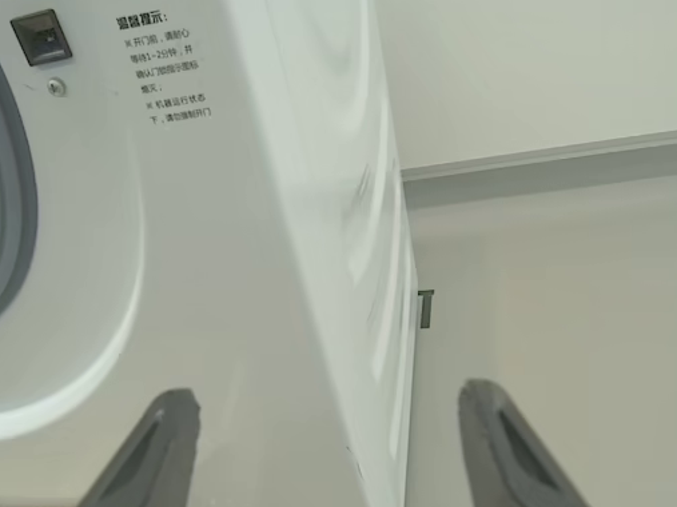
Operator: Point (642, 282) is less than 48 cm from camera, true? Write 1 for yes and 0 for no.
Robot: 0
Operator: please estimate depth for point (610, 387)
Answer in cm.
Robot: 66.7 cm.
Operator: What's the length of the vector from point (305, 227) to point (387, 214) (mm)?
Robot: Roughly 259 mm in a straight line.
